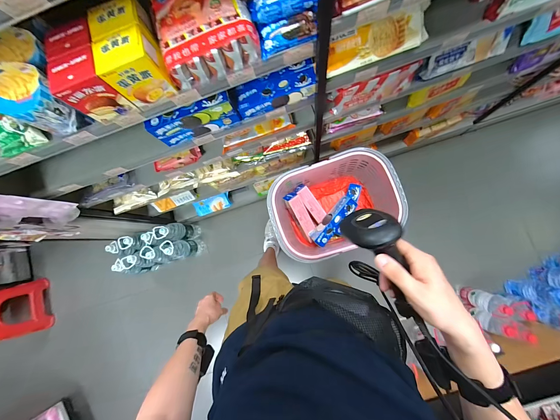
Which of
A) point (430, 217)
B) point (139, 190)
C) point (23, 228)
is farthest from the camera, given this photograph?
point (430, 217)

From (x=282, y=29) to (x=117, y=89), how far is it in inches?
12.32

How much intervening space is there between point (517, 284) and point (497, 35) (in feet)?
3.951

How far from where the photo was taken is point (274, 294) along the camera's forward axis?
0.575m

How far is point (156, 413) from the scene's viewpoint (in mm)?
364

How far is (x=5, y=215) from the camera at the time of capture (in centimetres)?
61.3

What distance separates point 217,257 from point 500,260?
1.786 meters

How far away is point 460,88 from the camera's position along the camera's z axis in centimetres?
90.1

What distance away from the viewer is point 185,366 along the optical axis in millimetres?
465

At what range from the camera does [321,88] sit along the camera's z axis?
1.798ft

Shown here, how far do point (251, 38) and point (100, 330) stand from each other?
2.144 m

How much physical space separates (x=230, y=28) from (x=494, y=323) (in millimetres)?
1527

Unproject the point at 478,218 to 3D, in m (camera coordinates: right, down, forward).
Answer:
(1.287, 0.055, 1.528)

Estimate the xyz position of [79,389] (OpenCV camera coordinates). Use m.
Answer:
(-1.372, 1.232, 1.617)

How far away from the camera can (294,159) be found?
1063mm

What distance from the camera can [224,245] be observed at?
1568 millimetres

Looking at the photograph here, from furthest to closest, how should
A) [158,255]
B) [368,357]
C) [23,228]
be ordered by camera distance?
[158,255]
[23,228]
[368,357]

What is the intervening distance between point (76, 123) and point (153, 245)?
3.122 ft

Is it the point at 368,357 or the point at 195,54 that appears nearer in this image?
the point at 368,357

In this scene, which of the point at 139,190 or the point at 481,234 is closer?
the point at 139,190

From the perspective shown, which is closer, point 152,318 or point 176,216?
point 176,216

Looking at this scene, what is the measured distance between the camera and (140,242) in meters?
1.362

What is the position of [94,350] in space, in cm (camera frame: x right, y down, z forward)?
(-133.2, 101.3, 169.5)
